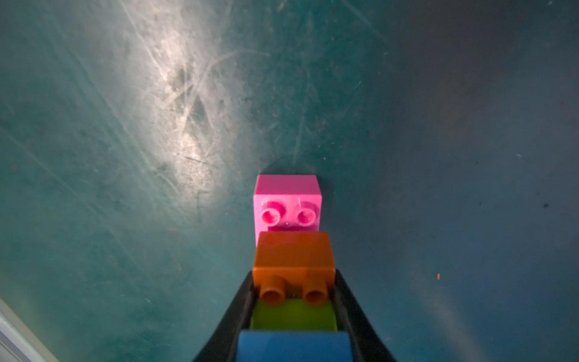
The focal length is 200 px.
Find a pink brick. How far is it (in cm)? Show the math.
Pixel: (286, 195)
Edge pixels: (254, 209), (320, 209)
Size in pixels = 320 - 254 = 66 px
Actual size ≈ 3.1 cm
Depth = focal length · actual size / size in pixels = 200 · 3.1 / 66 = 9.4 cm
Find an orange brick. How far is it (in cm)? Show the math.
Pixel: (294, 267)
Edge pixels: (253, 267), (335, 268)
Size in pixels = √((335 - 253)² + (268 - 267)²) = 82 px
Actual size ≈ 3.1 cm
Depth = focal length · actual size / size in pixels = 200 · 3.1 / 82 = 7.6 cm
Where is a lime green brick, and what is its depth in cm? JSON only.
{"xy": [284, 313], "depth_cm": 7.4}
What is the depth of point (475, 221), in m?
0.126
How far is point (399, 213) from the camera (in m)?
0.122
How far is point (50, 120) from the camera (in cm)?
9.4
